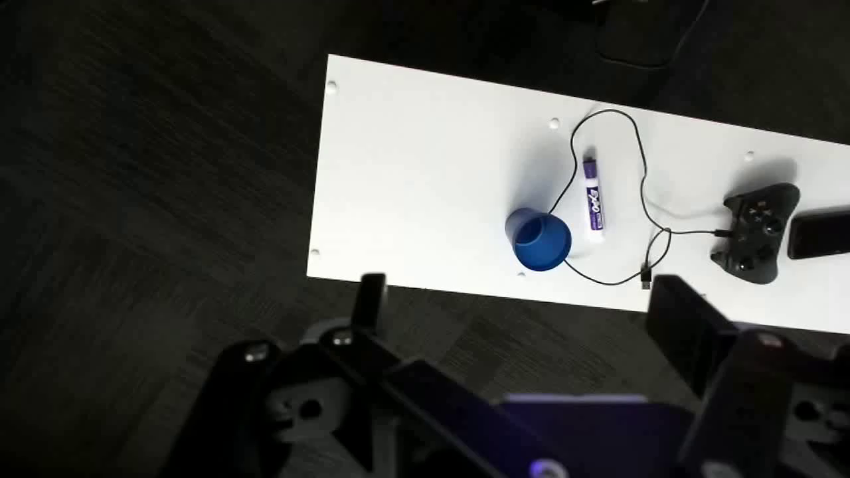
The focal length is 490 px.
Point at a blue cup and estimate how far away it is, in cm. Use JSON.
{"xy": [546, 251], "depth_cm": 63.3}
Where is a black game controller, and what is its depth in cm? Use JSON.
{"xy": [761, 233], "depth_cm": 69.5}
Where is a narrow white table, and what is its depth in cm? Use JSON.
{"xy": [412, 166], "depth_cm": 66.3}
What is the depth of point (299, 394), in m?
0.110
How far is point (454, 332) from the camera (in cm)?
148.3
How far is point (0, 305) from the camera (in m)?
1.291
